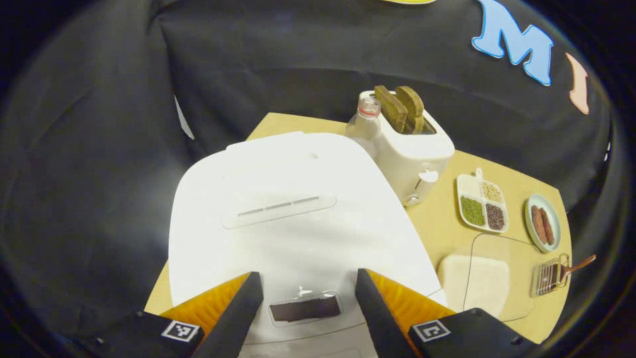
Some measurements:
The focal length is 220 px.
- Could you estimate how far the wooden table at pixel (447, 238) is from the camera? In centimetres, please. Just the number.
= 37.9
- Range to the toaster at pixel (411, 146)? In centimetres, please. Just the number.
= 30.0
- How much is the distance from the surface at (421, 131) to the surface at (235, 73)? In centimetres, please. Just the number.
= 42.9
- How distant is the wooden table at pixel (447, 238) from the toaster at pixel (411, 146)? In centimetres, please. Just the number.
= 25.3
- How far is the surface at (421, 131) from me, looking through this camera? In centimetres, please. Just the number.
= 33.7
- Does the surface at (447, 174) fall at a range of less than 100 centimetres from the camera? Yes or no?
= Yes.
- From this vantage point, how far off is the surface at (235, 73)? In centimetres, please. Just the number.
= 41.9
